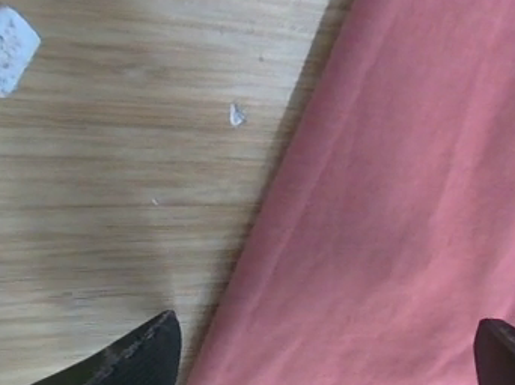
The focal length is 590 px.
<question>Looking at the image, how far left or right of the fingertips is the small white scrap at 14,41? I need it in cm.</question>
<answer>5.9 cm to the left</answer>
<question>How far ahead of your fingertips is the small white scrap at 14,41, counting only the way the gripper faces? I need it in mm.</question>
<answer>21 mm</answer>
